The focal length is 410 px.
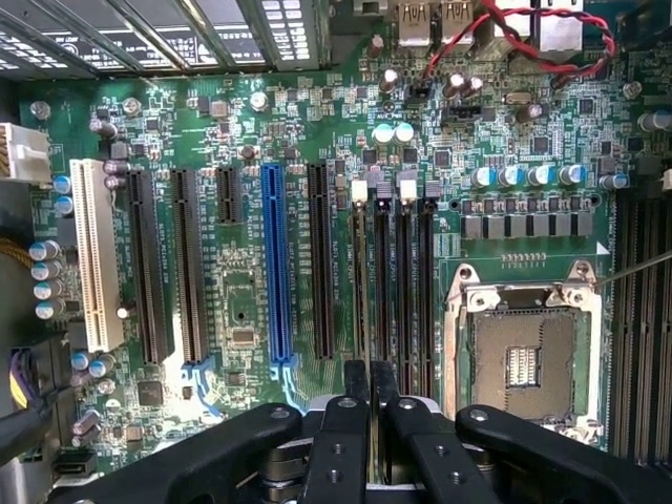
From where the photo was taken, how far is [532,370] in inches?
7.92

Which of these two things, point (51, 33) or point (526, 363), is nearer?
point (51, 33)

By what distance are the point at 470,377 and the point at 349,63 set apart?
0.160m

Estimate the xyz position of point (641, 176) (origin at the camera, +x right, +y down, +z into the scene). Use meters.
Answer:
(0.143, -0.037, 0.191)

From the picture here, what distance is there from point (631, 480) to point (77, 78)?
24.0 cm

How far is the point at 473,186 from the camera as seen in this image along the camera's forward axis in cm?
19.3

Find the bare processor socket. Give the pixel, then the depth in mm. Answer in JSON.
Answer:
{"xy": [523, 362], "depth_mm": 201}

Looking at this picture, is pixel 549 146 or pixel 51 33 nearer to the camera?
pixel 51 33

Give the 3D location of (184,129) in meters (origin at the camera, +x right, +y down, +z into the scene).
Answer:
(-0.070, -0.059, 0.190)

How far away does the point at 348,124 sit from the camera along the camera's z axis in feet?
0.624

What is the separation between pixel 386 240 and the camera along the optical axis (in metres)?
0.193

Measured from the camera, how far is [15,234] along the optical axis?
0.187 metres

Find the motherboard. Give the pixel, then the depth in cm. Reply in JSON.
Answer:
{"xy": [243, 305], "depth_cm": 19.9}

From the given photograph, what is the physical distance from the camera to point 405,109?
7.46 inches

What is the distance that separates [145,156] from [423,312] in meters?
0.150

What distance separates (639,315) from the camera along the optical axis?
0.199 metres

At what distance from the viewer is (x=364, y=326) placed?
0.198 meters

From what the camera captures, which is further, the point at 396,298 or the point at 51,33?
the point at 396,298

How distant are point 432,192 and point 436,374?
89 millimetres
